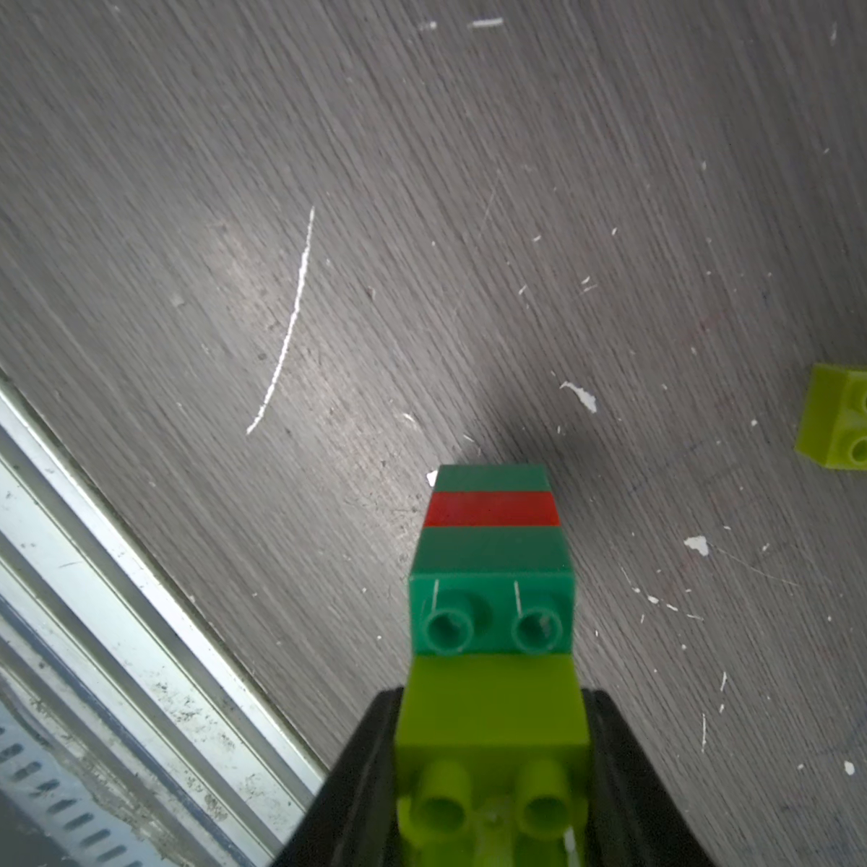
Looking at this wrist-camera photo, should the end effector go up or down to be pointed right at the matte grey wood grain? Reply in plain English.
Per the wrist feed, pointing the jaws at the matte grey wood grain needs a move up.
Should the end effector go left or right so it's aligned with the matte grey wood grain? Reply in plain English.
In the photo, the matte grey wood grain is found to the left of the gripper.
